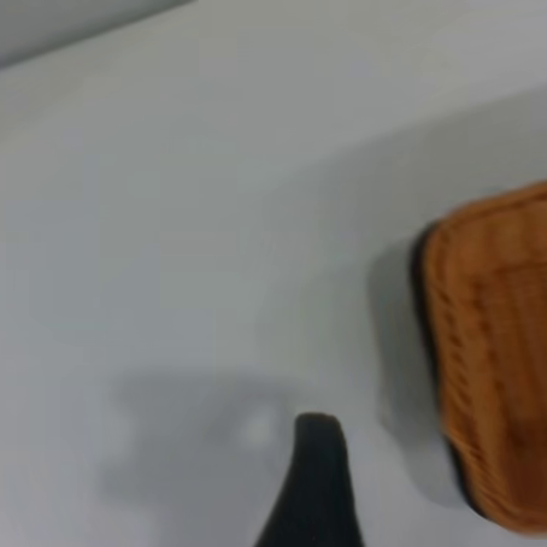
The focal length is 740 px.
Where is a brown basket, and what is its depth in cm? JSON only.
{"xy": [522, 265], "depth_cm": 50.7}
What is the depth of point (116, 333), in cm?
54.4
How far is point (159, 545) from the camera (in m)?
0.505
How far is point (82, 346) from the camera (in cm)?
54.1
